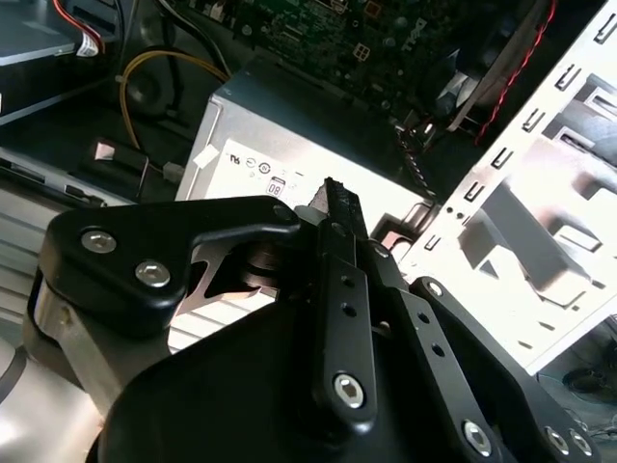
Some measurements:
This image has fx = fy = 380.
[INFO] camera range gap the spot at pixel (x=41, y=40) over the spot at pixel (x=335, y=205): 98 millimeters.
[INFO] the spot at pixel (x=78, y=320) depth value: 73 millimeters.
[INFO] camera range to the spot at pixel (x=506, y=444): 83 millimeters.
